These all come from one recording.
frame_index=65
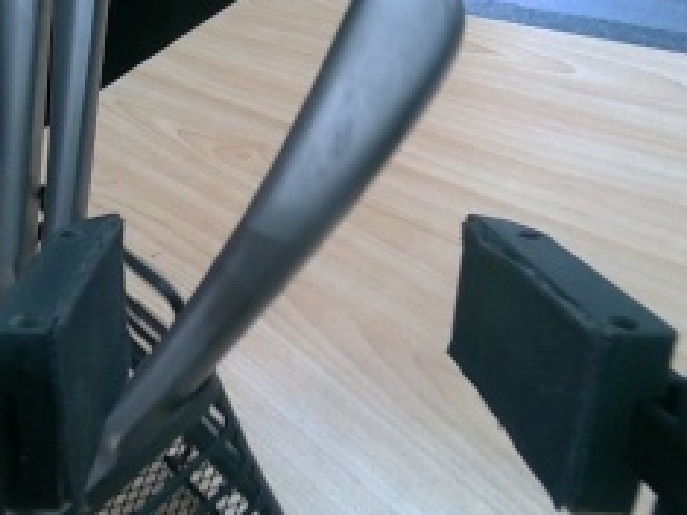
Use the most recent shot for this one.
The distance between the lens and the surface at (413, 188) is 0.35 m.
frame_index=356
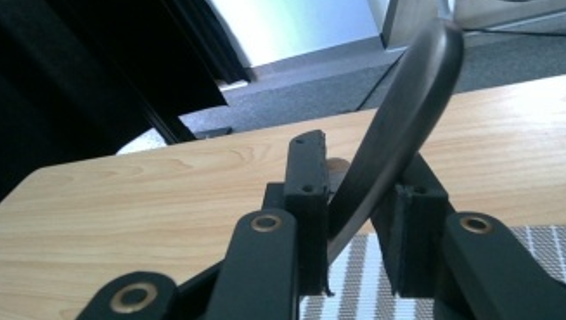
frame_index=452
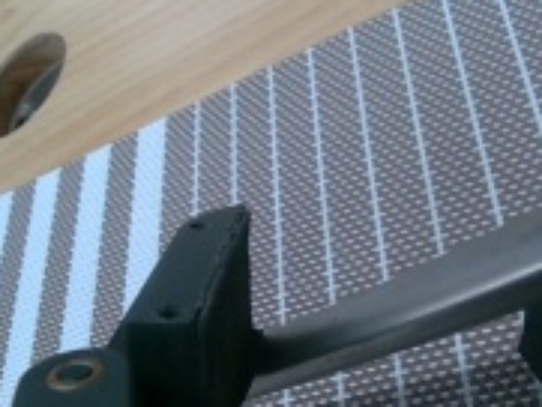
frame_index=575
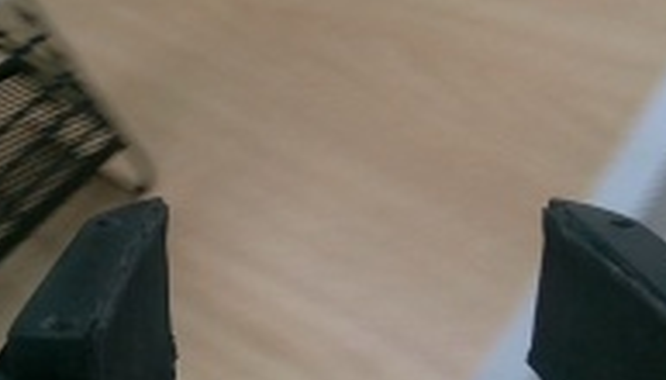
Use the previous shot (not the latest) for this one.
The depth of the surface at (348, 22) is 0.17 m.
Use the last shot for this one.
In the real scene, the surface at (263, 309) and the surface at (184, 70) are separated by 0.12 m, point to point.
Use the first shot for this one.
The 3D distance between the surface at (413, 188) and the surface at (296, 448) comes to 0.16 m.
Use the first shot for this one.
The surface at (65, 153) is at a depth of 0.12 m.
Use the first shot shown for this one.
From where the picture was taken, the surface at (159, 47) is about 1.34 m away.
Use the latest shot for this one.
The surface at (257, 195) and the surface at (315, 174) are 0.02 m apart.
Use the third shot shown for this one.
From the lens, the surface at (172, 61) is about 0.21 m away.
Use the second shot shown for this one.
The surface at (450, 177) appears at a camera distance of 0.25 m.
